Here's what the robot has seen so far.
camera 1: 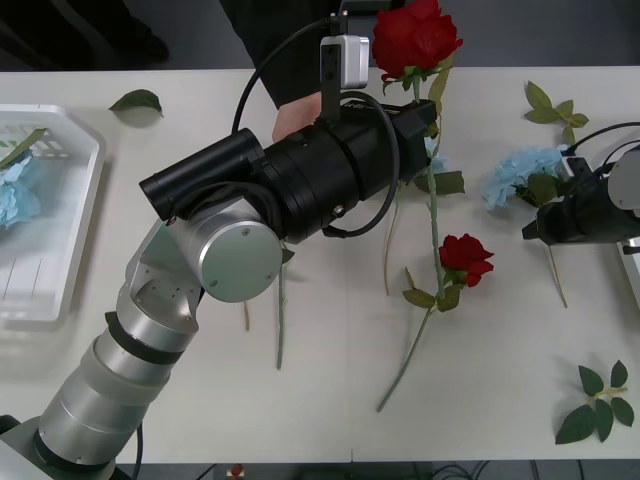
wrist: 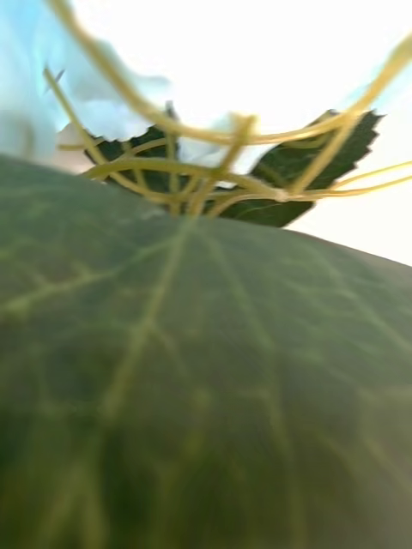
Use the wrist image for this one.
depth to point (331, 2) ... 95 millimeters
